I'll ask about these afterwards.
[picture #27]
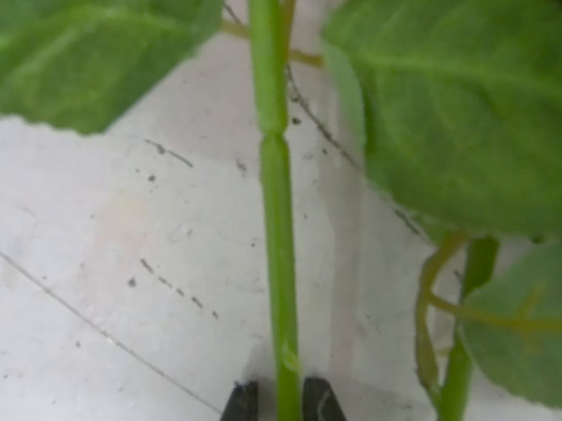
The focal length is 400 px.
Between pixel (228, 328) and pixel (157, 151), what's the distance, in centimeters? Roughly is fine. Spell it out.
four centimetres
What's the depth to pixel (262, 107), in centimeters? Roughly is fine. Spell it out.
seven centimetres
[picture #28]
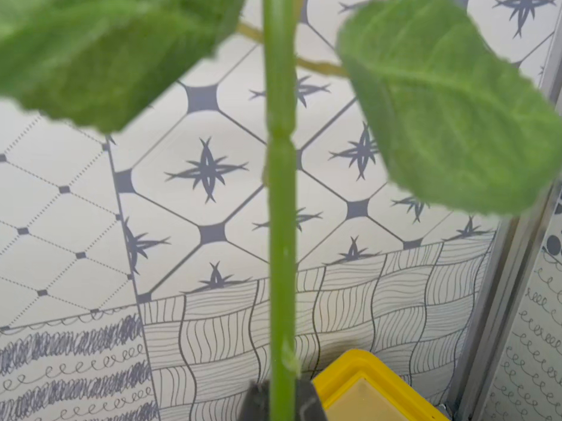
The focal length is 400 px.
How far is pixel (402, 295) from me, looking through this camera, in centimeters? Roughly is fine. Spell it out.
forty-six centimetres
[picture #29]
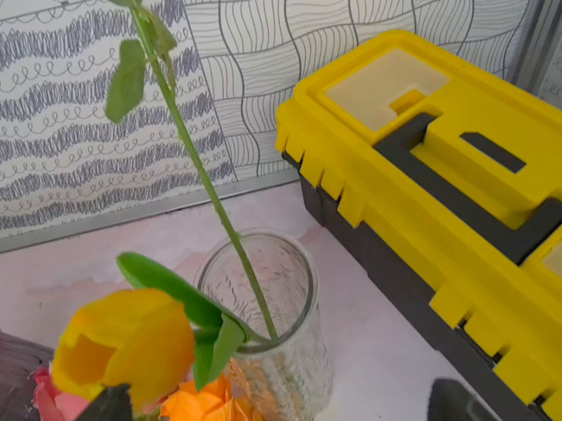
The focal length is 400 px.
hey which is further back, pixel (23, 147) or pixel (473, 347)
pixel (23, 147)
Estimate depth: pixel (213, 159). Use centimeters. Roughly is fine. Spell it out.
fifty-four centimetres
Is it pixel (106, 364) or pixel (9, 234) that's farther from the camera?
pixel (9, 234)
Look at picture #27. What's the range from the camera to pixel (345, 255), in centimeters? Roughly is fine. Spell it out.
nine centimetres
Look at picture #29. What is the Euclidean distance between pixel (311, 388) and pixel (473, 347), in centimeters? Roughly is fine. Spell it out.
twelve centimetres
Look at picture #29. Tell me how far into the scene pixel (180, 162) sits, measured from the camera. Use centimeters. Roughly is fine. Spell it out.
fifty-three centimetres
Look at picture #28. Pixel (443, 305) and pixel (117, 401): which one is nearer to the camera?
pixel (117, 401)
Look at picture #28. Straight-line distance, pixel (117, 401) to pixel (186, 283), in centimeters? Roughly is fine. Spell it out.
fifteen centimetres
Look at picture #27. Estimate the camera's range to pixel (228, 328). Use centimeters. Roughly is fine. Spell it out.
ten centimetres
